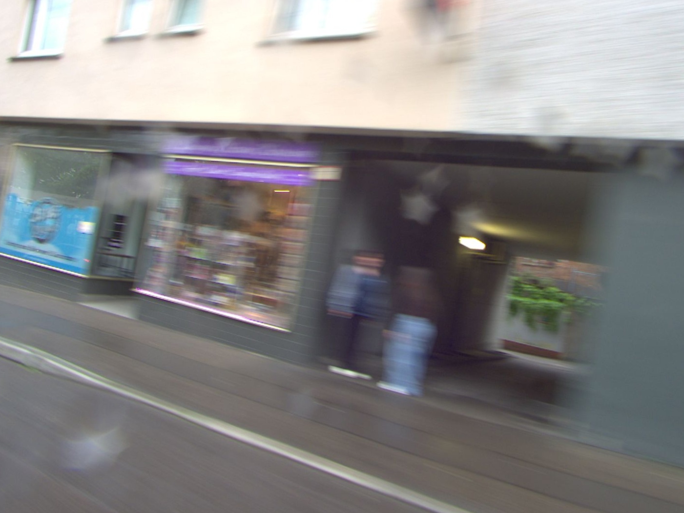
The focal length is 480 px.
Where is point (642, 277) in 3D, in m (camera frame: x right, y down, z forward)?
(3.14, 0.21, 4.80)

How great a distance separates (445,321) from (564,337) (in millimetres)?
11061

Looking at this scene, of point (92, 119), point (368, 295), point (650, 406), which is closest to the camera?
point (650, 406)

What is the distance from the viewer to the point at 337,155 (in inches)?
273

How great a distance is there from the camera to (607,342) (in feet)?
16.0

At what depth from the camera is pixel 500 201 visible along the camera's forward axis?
8684mm

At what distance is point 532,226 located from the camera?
408 inches

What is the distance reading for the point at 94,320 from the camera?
8414 mm

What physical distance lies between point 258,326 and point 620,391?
202 inches

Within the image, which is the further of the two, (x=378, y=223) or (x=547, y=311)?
(x=547, y=311)

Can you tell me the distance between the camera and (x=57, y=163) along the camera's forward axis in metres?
12.3

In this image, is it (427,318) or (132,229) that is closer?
(427,318)

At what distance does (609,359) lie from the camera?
4868mm

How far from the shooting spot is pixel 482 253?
551 inches

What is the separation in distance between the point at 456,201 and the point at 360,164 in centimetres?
289

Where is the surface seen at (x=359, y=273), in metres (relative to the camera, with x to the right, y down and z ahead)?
(0.25, 0.24, 6.85)

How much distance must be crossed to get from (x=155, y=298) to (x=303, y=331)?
310 cm

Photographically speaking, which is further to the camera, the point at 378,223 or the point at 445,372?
the point at 445,372

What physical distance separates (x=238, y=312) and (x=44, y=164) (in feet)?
23.5

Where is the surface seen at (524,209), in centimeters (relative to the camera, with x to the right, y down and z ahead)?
(342, -86, 881)

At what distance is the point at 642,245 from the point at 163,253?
23.8 feet

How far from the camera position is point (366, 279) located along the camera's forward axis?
6847 millimetres

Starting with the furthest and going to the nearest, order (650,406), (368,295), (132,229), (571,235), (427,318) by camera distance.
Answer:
(132,229), (571,235), (368,295), (427,318), (650,406)
